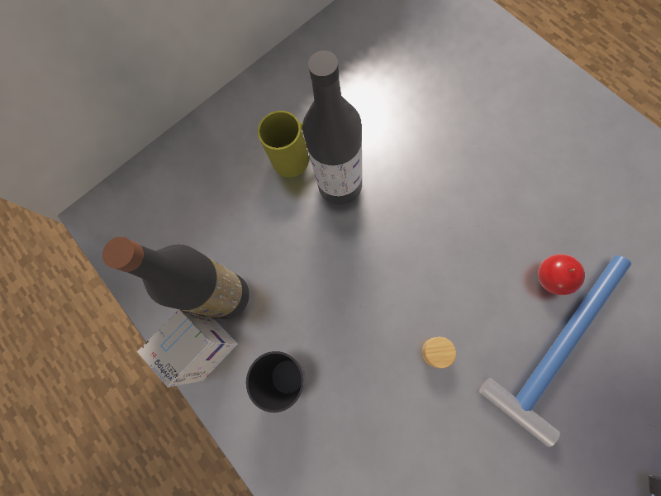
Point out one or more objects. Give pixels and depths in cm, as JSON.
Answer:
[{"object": "mug", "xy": [280, 135], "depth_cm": 68.5}, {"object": "cylinder", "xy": [439, 352], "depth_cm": 57.7}, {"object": "hammer", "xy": [555, 358], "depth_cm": 57.2}, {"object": "bottle", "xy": [181, 278], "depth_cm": 44.5}]

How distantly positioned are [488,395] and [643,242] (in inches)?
13.63

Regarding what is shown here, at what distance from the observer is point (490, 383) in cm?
57.1

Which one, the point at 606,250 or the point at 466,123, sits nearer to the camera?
the point at 606,250

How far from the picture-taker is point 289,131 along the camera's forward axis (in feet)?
2.21

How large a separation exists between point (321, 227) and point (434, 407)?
1.076ft

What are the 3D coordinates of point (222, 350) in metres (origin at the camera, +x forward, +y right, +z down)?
(0.594, -0.159, 0.151)

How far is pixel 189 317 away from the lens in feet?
1.78

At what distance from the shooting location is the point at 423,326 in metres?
0.62

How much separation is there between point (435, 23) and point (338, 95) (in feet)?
1.48

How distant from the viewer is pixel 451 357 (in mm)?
574

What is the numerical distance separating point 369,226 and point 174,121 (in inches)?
16.20

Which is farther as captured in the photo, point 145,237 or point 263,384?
point 145,237

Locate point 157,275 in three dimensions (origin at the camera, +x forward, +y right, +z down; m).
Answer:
(0.418, -0.180, 0.029)

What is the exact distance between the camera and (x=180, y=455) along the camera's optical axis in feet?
4.81

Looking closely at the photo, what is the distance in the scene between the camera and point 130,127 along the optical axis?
2.249 ft

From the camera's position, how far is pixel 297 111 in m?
0.73

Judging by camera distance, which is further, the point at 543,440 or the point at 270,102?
the point at 270,102
